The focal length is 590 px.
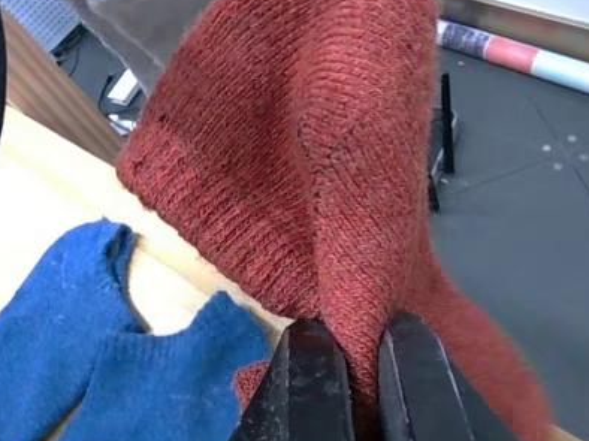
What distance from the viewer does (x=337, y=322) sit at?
3.28 inches

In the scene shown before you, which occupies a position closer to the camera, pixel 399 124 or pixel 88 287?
pixel 399 124

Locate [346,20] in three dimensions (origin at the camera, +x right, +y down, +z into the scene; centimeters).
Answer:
(0.8, -3.2, 9.6)

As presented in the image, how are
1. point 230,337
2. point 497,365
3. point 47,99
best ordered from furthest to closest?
point 47,99 > point 230,337 > point 497,365

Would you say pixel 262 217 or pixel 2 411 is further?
pixel 2 411

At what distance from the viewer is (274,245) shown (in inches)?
3.92

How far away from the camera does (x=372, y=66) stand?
0.095 meters

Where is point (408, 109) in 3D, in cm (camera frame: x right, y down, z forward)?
(1.9, -1.8, 9.7)

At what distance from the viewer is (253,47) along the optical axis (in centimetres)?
9.8

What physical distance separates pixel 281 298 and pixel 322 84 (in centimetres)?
3.6

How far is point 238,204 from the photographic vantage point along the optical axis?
0.100m

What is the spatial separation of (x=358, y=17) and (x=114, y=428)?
0.253m

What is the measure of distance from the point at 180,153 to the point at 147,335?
22.2 centimetres

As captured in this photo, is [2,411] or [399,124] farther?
[2,411]

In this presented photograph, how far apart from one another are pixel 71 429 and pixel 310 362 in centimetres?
26.5

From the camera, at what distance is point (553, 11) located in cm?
101.8

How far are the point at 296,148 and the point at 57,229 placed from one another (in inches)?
12.34

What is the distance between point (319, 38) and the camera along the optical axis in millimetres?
97

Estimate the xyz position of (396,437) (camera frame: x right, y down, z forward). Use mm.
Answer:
(12, 25, 67)

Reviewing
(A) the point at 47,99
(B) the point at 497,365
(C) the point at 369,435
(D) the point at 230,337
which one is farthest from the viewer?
(A) the point at 47,99

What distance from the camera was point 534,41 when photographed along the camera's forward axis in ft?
3.516

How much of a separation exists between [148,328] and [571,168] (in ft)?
2.800

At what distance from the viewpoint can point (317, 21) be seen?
97mm
